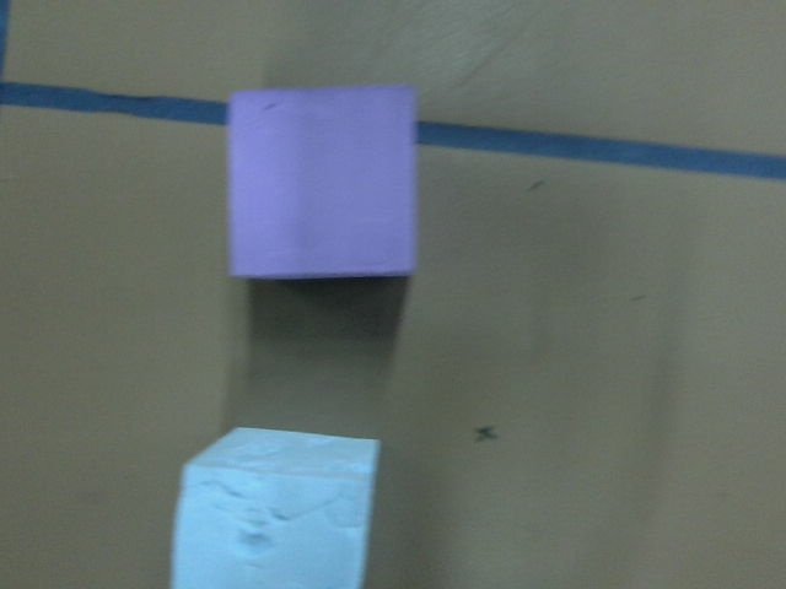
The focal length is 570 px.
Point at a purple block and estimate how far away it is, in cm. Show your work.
Pixel: (321, 156)
Endpoints: (321, 89), (323, 277)
Span in pixels = √((323 - 321)² + (277 - 89)²) = 188 px
Actual span ≈ 6.0 cm
Depth = focal length × actual span / span in pixels = 570 × 6.0 / 188 = 18.2 cm
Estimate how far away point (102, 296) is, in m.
0.244
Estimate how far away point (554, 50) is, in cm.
24.0
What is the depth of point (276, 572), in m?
0.177
